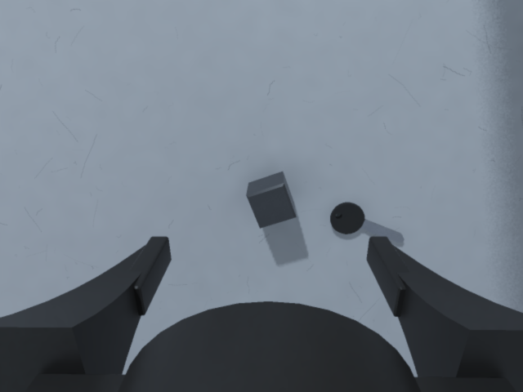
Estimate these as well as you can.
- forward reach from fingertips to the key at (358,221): 6.8 centimeters
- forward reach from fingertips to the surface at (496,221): 7.0 centimeters
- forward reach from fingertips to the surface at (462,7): 7.0 centimeters
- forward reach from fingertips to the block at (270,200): 5.0 centimeters
